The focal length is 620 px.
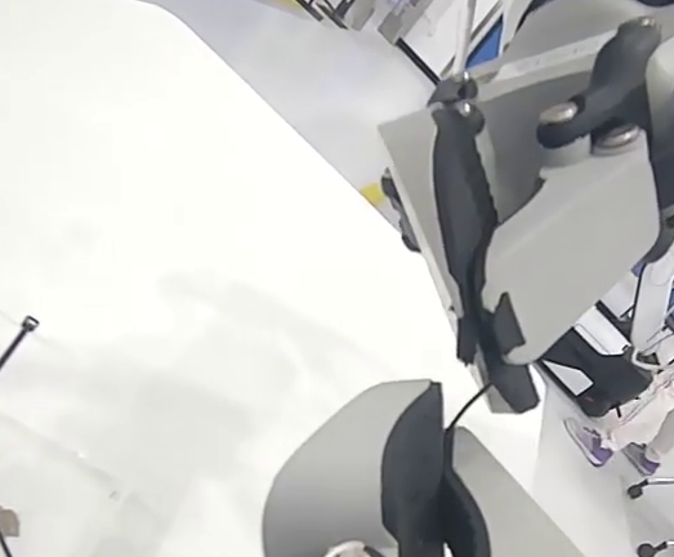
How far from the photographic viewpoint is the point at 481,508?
0.321ft

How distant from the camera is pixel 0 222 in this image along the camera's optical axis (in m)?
0.346

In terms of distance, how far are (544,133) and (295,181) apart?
0.539 meters

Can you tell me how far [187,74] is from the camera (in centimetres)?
66.0

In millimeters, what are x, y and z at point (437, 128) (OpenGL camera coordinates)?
(17, 25, -112)

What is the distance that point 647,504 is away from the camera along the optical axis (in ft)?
7.289

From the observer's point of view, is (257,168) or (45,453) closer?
(45,453)

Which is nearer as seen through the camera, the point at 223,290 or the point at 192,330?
the point at 192,330

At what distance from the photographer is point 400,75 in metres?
4.975

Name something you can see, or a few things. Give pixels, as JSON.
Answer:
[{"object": "thin black zip tie", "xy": [467, 404]}]

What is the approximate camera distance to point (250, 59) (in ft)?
10.022

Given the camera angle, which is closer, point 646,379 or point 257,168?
point 257,168

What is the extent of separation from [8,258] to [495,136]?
0.868 feet

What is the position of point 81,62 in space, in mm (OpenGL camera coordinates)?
(-188, 156, -533)

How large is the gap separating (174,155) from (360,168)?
2.443m

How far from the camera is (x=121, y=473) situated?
266 mm

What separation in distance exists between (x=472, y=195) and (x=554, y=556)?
0.200 ft

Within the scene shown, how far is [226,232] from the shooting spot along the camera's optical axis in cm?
48.5
